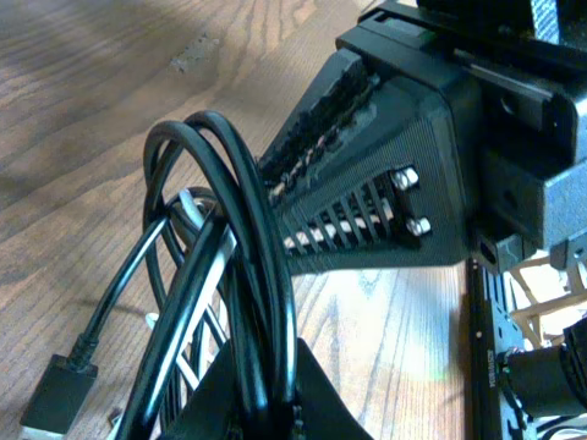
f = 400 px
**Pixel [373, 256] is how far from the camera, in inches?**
Approximately 5.3 inches

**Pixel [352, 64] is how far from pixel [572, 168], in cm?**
Approximately 6.9 centimetres

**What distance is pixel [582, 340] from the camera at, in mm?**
Approximately 370 millimetres

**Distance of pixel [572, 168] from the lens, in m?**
Approximately 0.099 metres

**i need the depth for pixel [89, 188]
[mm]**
Approximately 226 millimetres

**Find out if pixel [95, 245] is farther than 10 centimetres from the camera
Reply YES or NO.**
YES

